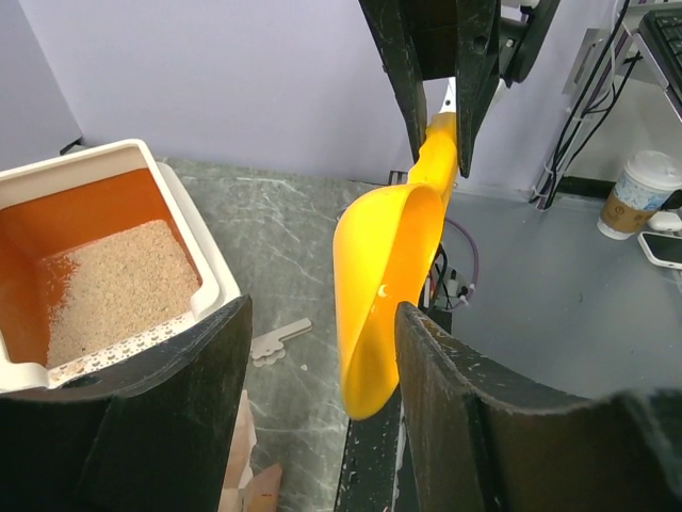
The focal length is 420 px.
From the camera, the spot at pixel (172, 104) is more distant than the spot at pixel (421, 406) by 75 centimetres.
The image puts the spot at pixel (50, 169) at a depth of 61 centimetres.
Between the spot at pixel (197, 256) and the spot at pixel (475, 267), the one closer to the camera is the spot at pixel (197, 256).
The estimated distance from the spot at pixel (172, 104) to the spot at pixel (475, 267) is 68 centimetres.
The estimated depth of the spot at pixel (507, 243) from the camera is 75 centimetres.
The distance of the spot at pixel (50, 169) from the spot at pixel (421, 406) is about 70 centimetres.
Looking through the camera, the spot at pixel (65, 252) is about 69 centimetres away.
